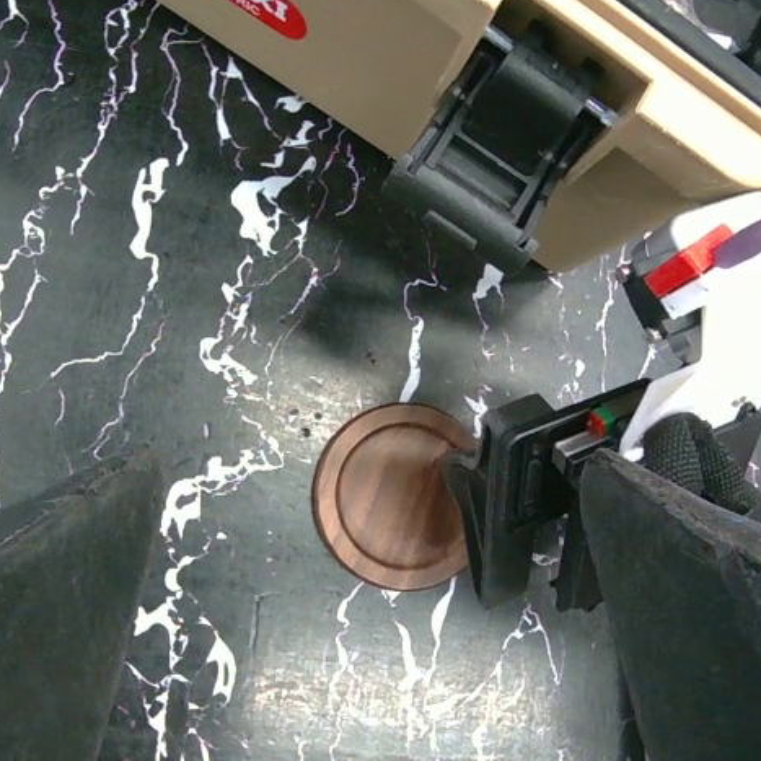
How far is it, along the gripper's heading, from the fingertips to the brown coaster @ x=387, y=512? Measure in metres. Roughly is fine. approximately 0.09 m
